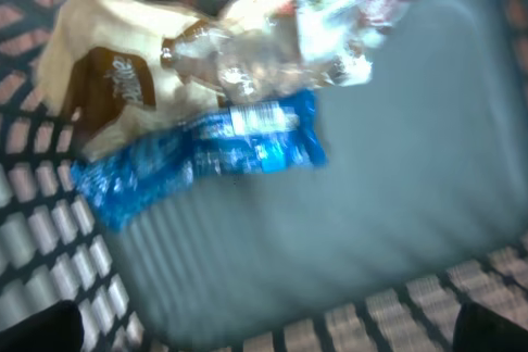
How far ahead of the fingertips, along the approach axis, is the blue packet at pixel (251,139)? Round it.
19 centimetres.
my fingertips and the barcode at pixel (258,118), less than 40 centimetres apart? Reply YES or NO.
YES.
